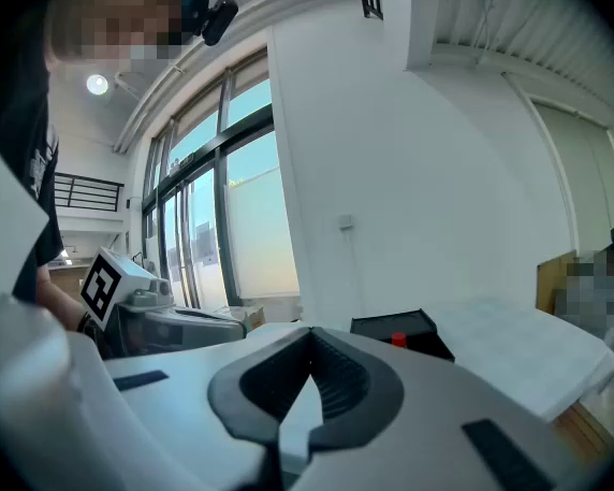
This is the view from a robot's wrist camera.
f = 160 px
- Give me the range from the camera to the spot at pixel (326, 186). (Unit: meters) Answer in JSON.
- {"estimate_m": 0.978}
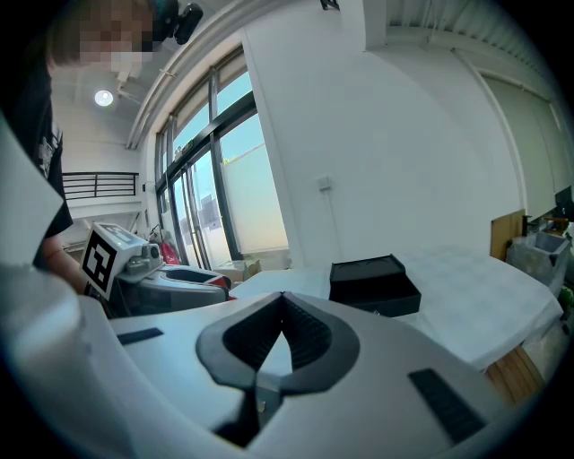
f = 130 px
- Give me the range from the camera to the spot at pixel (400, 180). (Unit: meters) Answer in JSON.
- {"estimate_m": 0.691}
